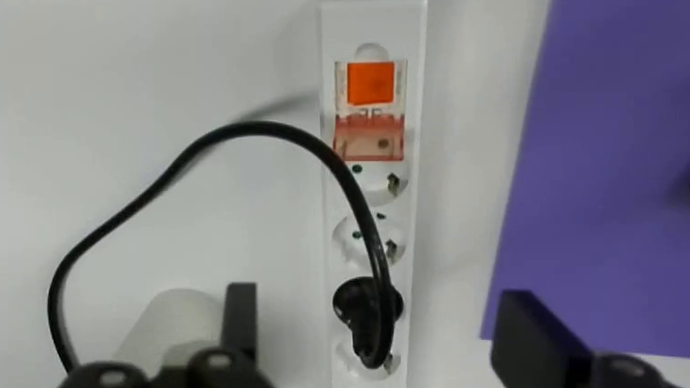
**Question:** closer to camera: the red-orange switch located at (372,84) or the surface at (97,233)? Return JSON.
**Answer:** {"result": "red-orange switch located at (372,84)"}

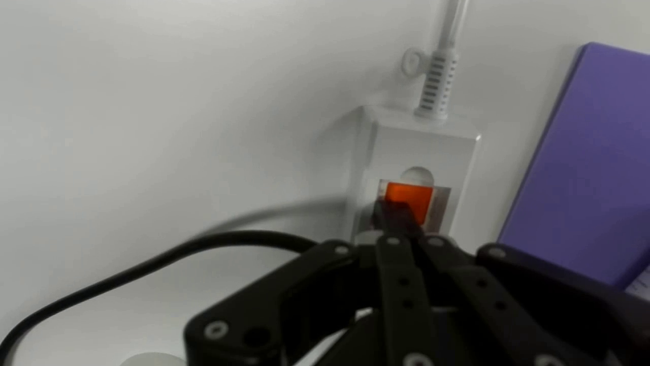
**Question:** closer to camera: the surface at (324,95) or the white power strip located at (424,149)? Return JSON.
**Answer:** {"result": "white power strip located at (424,149)"}

